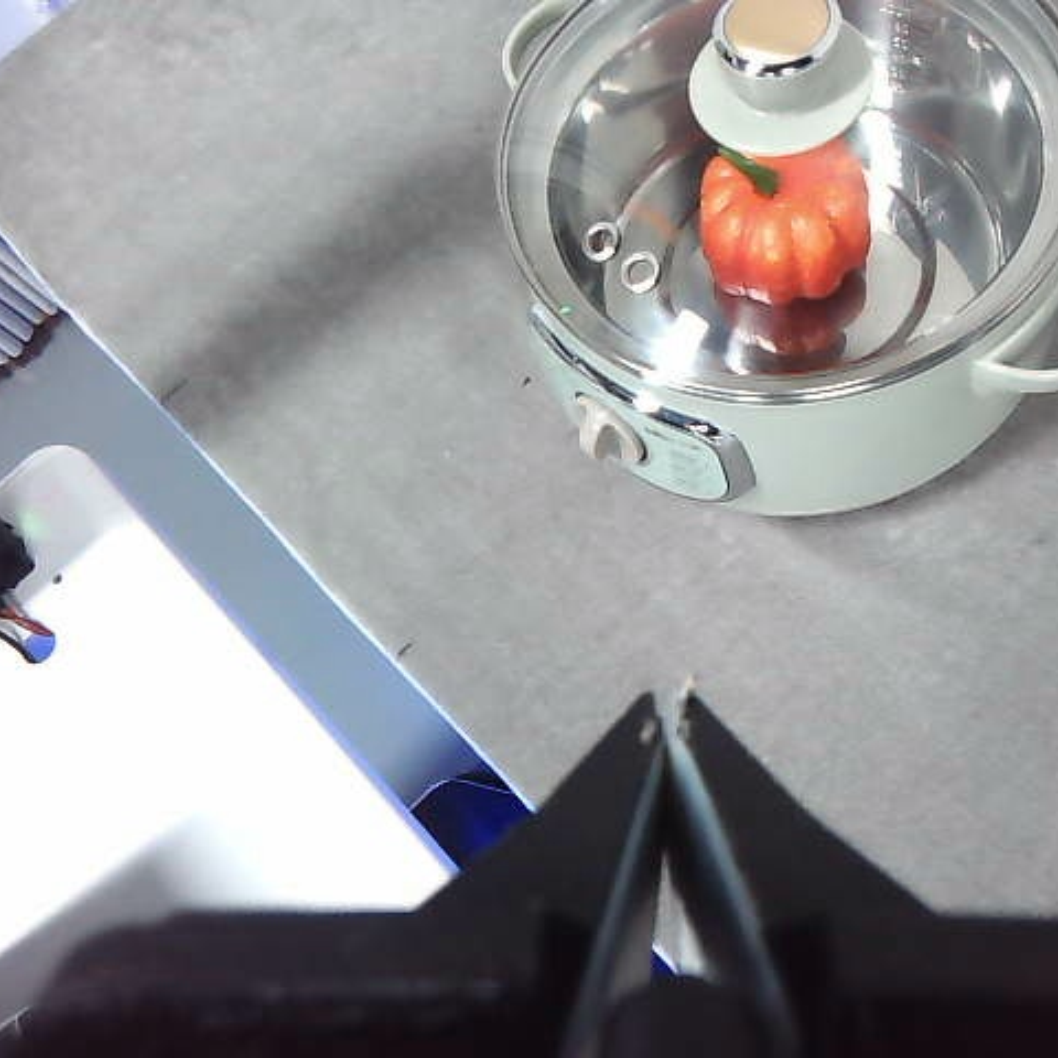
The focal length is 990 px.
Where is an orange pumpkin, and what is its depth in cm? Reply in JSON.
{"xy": [785, 221], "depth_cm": 42.0}
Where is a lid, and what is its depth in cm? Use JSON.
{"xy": [966, 115], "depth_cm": 44.8}
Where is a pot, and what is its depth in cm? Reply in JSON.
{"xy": [706, 395], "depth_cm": 37.3}
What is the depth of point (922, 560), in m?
0.476
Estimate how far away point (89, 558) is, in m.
0.590
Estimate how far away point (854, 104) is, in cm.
36.9
